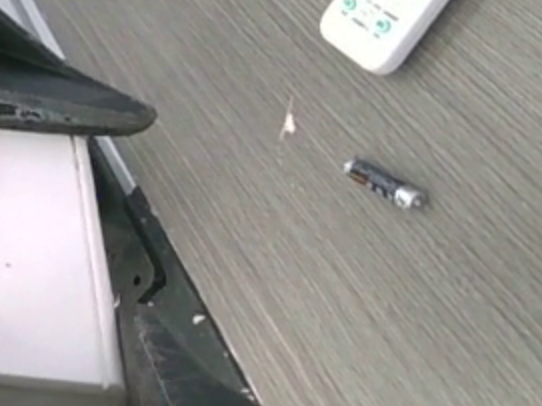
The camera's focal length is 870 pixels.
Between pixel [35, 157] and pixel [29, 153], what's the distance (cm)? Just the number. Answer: 0.2
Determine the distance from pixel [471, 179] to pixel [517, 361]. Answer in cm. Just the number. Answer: 7.9
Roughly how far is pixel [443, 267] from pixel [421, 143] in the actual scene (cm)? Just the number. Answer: 5.9
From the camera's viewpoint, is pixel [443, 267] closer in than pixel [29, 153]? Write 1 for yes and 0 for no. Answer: 0
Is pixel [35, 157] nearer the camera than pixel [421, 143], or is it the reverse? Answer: pixel [35, 157]
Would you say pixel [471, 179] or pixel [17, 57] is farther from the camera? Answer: pixel [471, 179]
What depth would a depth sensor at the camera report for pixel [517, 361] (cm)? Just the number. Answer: 37.0
